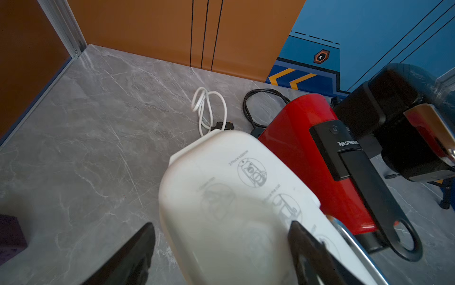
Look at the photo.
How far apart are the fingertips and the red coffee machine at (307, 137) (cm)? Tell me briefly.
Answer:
18.9 centimetres away.
